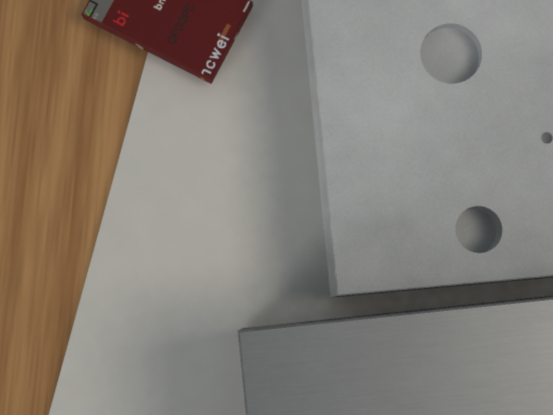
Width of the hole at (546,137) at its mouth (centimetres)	0.5 cm
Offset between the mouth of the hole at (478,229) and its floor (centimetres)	1.1 cm
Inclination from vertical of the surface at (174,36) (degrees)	90°
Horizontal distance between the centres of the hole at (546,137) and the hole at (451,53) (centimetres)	5.1 cm
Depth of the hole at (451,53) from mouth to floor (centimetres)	0.7 cm
